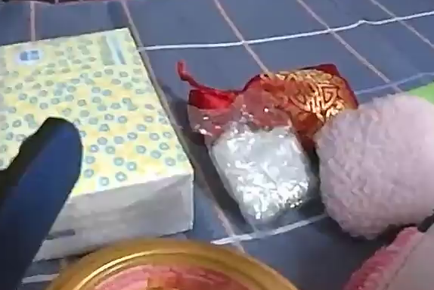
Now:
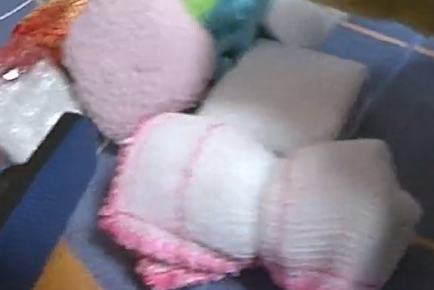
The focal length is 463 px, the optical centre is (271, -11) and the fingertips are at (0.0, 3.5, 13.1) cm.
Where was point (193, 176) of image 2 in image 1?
out of view
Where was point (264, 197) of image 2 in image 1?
out of view
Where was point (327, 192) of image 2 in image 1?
out of view
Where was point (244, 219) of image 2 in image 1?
out of view
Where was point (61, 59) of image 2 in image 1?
[311, 135]
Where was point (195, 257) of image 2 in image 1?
out of view
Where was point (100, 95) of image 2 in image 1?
[349, 187]
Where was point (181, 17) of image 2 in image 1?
out of view
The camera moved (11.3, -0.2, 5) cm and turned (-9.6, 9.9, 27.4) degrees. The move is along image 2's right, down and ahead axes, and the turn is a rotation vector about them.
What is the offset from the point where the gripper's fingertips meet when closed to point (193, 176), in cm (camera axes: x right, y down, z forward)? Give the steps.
In image 1: out of view, so can't triangulate
Estimated depth ≈ 13.5 cm
Right of the camera ≈ -2.4 cm
Down from the camera ≈ 5.8 cm
Offset = (right, down, depth) − fingertips = (-2.4, 5.8, 13.5) − (0.0, 3.5, 13.1) = (-2.4, 2.3, 0.4) cm
Between the fingers? no
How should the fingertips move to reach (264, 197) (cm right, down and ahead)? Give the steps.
In image 1: out of view, so can't triangulate
Estimated depth ≈ 12.7 cm
Right of the camera ≈ -0.2 cm
Down from the camera ≈ 6.1 cm
Offset = (right, down, depth) − fingertips = (-0.2, 6.1, 12.7) − (0.0, 3.5, 13.1) = (-0.2, 2.6, -0.4) cm
Between the fingers? no
